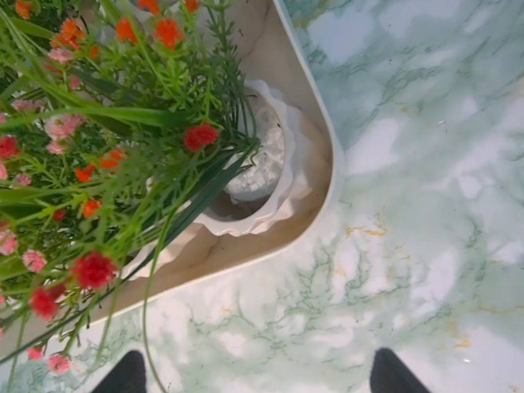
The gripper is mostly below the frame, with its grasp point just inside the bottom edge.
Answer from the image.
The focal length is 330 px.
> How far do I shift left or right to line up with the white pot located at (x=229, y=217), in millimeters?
13mm left.
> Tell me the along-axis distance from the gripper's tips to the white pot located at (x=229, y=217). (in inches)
~3.9in.
